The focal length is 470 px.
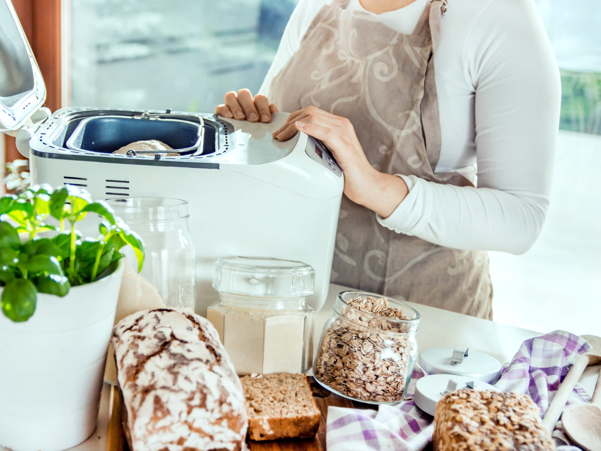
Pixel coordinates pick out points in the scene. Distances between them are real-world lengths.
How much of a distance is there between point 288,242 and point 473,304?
58cm

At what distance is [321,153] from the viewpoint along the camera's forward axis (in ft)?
2.47

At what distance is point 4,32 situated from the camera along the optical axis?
0.72 m

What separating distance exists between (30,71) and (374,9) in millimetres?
699

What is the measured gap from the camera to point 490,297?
1.17m

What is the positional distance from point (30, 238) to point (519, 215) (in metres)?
0.80

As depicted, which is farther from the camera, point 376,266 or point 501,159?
point 376,266

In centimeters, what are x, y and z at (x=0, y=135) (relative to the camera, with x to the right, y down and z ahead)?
(-140, -42, 218)

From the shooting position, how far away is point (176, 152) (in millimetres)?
690

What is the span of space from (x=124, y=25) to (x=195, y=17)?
35 centimetres

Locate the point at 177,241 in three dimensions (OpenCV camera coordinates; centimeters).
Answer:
(-16, 2, 63)

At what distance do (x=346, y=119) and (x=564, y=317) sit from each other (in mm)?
2088

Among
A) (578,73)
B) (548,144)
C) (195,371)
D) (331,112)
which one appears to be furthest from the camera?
(578,73)

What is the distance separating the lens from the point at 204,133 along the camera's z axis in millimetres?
861

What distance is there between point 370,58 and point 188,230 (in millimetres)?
580

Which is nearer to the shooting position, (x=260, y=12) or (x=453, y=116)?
(x=453, y=116)

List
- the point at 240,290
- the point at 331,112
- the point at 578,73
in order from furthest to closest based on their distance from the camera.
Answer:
the point at 578,73 → the point at 331,112 → the point at 240,290

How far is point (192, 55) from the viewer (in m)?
2.32

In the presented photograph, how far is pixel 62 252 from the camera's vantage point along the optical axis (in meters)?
0.39

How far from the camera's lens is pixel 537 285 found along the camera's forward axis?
2.51m

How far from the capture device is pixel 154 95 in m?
2.35

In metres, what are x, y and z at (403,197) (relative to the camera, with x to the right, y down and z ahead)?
(0.19, -0.05, 0.87)

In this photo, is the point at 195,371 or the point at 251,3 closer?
the point at 195,371
